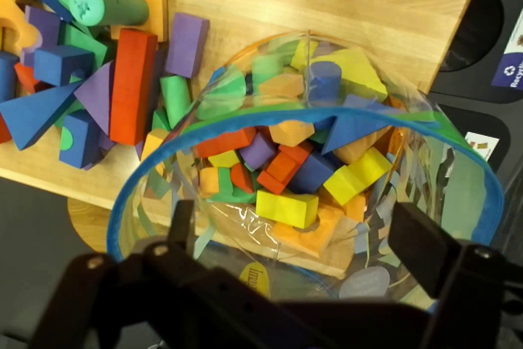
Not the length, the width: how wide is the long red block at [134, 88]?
Looks like 4.6 cm.
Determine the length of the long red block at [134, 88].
It measures roughly 15.0 cm.
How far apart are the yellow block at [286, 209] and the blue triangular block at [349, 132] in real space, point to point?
Around 13.2 cm.
